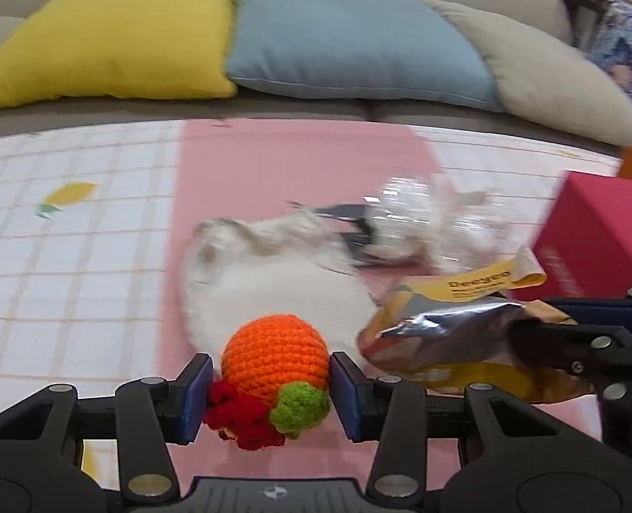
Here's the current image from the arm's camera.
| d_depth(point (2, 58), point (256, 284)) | 15.5cm |
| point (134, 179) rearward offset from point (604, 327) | 26.1cm |
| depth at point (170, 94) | 49.3cm |
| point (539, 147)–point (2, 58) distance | 80.9cm |
